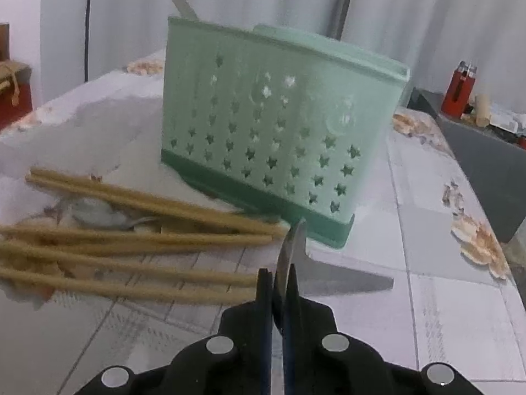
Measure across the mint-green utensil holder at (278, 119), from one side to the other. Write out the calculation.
True span ≈ 15.6 cm
Opposite edges: (230, 201), (296, 30)
Span in the image = √((296 − 230)² + (201 − 30)²) = 183 px
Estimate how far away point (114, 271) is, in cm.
20.3
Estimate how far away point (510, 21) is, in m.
0.946
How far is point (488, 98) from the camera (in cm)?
104.6
